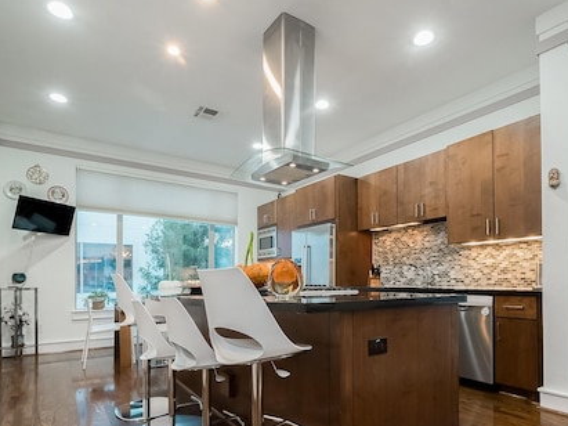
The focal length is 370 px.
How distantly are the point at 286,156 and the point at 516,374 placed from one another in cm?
253

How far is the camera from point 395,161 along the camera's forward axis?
5037 millimetres

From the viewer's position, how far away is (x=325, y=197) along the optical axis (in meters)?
5.22

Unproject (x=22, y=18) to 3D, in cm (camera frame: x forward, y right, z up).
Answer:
(302, -195, 144)

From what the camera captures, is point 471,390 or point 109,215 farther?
point 109,215

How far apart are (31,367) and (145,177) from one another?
299 centimetres

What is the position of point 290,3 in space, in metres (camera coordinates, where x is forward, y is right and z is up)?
(2.80, 0.06, 1.47)

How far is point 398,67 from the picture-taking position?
11.8 feet

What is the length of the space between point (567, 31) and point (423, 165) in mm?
1757

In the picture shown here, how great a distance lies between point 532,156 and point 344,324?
2616mm

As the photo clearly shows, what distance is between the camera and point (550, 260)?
2.70 meters

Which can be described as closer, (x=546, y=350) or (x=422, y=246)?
(x=546, y=350)

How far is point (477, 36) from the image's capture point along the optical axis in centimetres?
313

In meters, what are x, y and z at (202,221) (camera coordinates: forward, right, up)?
(6.42, -1.37, -0.18)

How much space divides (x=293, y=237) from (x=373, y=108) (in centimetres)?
226

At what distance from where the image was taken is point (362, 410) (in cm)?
155

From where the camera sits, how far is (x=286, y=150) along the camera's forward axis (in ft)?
9.46

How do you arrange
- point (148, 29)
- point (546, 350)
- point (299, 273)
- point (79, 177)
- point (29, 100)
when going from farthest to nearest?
point (79, 177) → point (29, 100) → point (148, 29) → point (546, 350) → point (299, 273)

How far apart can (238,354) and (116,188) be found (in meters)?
4.99

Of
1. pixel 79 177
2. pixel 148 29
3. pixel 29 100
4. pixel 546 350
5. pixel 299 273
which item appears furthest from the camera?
pixel 79 177

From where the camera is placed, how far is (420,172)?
4285 millimetres

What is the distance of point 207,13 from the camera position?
115 inches

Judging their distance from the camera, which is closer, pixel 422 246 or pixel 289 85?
pixel 289 85
